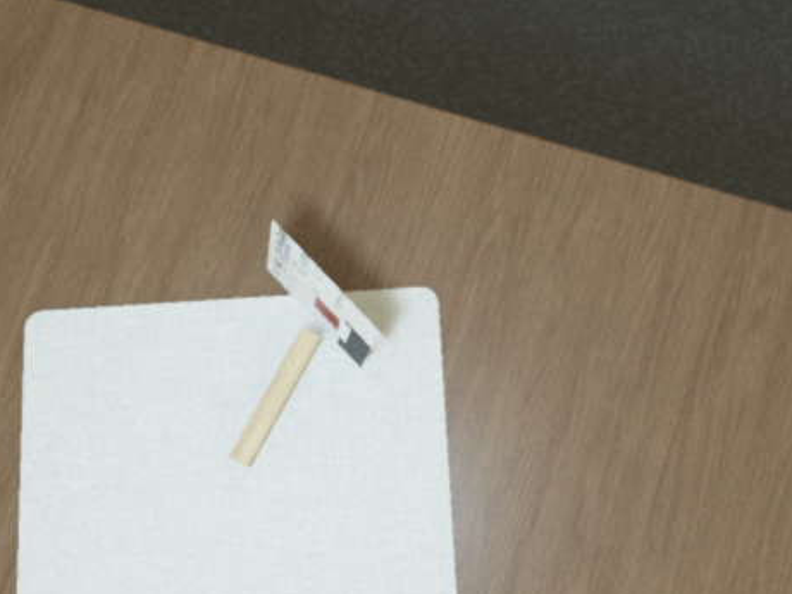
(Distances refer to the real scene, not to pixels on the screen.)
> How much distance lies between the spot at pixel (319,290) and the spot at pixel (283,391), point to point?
0.07m
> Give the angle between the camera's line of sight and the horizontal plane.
81°
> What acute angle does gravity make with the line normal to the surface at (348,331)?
70°
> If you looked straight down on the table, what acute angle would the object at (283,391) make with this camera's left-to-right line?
61°
